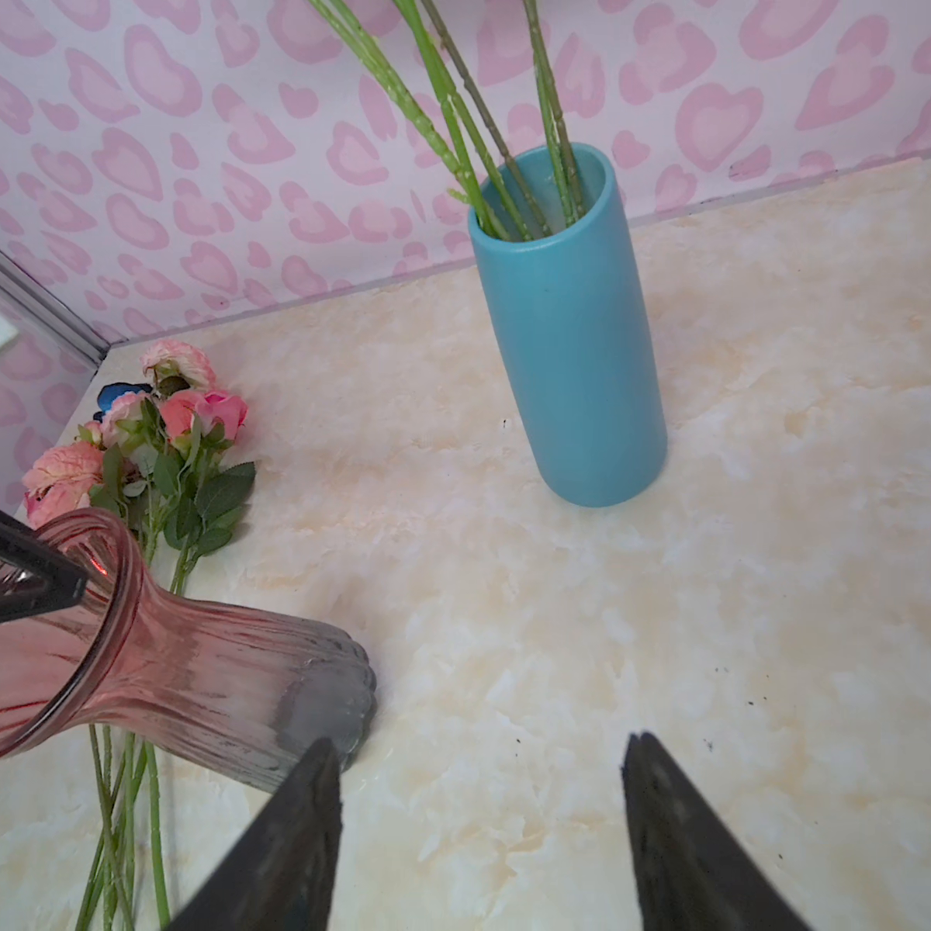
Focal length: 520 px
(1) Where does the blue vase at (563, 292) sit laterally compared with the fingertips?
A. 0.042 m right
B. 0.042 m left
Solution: A. 0.042 m right
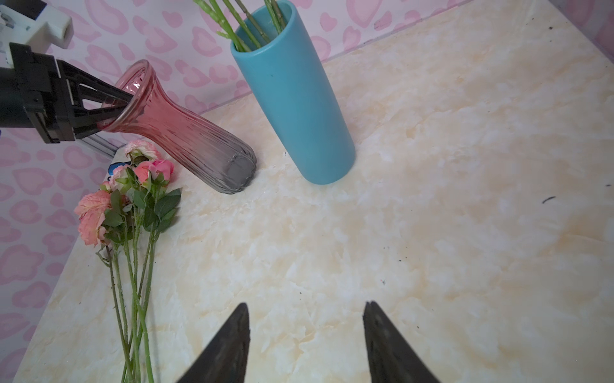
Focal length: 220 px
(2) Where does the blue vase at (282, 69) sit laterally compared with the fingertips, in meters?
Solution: 0.018 m left
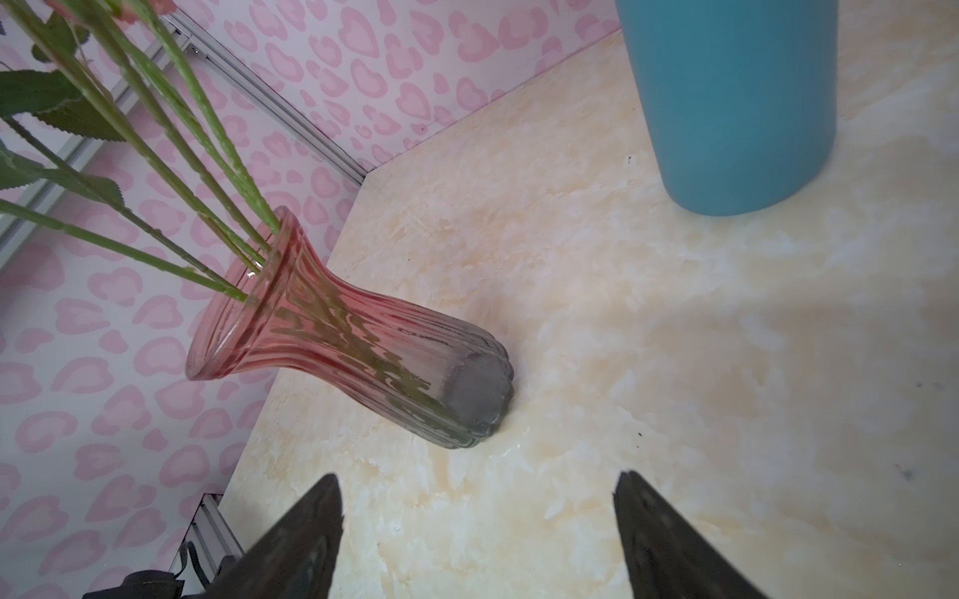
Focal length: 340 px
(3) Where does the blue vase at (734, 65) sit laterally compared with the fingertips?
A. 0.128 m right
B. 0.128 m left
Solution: A. 0.128 m right
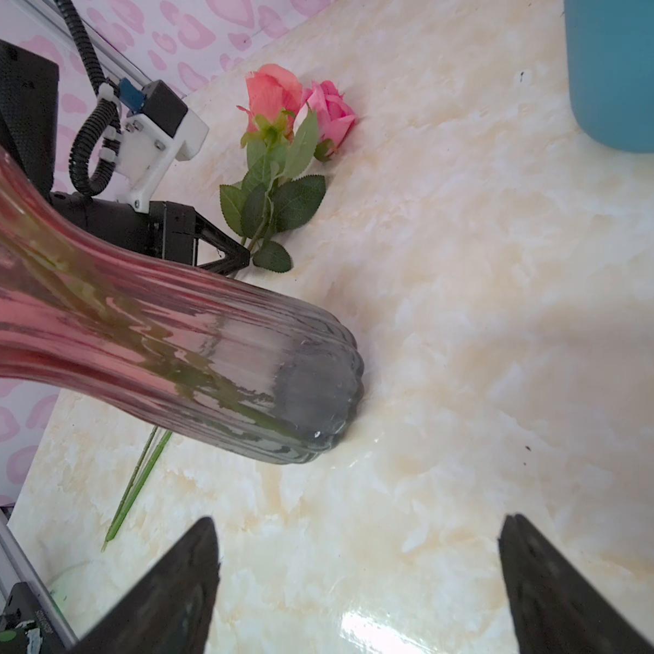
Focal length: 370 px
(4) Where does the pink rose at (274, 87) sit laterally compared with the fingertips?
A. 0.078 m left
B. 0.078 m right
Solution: A. 0.078 m left
